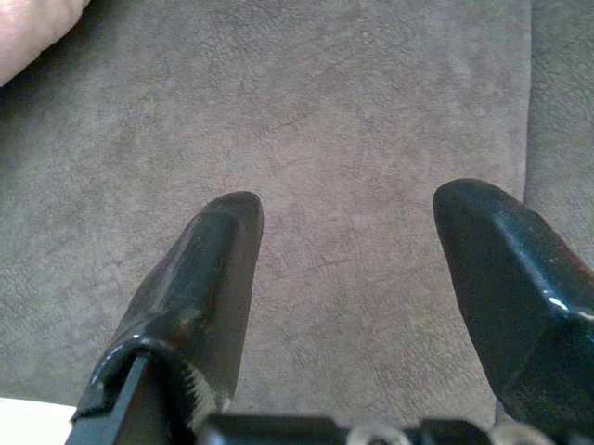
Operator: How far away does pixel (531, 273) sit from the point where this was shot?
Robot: The camera is 61 millimeters from pixel (531, 273).
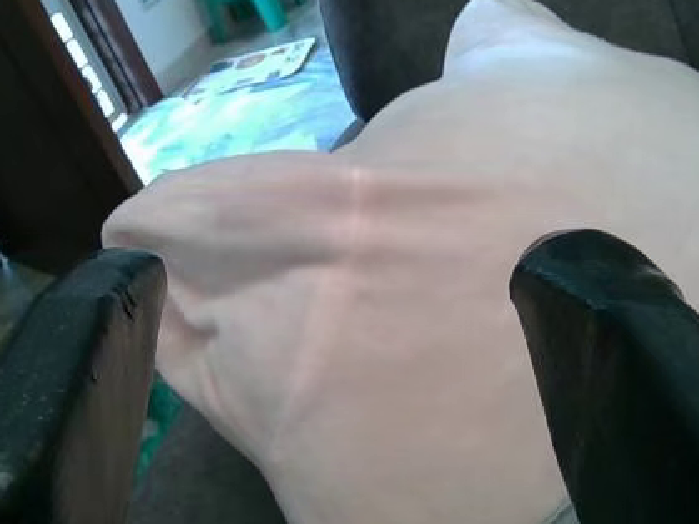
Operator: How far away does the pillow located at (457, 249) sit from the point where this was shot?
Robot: The camera is 246 millimeters from the pillow located at (457, 249).
